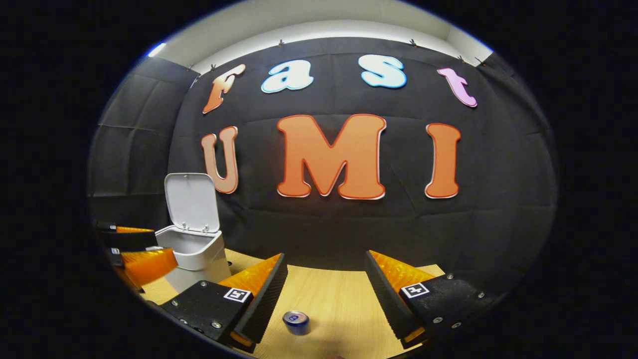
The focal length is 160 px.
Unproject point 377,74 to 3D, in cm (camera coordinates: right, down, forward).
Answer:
(21.3, -46.3, 43.3)

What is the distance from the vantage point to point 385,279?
0.085m

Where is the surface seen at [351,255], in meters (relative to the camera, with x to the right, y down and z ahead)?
(0.119, 0.305, 0.535)

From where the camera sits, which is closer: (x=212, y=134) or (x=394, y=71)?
(x=394, y=71)

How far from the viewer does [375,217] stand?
1.616 ft

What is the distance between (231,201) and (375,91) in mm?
737

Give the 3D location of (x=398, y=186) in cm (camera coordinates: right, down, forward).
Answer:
(24.8, 1.0, 46.4)

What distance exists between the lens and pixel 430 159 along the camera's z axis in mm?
433

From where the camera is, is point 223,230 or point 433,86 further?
point 223,230

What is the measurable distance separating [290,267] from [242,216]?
31.8 cm

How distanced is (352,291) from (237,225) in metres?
0.551

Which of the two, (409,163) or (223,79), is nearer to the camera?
(409,163)

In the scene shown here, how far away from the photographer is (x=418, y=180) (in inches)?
17.71

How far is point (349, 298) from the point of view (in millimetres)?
382

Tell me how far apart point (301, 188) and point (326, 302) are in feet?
1.441

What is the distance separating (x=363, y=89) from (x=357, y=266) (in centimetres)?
74.6

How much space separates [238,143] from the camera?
1.826ft

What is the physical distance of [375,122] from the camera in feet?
1.469

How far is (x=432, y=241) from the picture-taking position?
46.7cm

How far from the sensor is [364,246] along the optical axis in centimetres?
51.9

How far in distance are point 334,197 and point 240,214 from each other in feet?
1.316
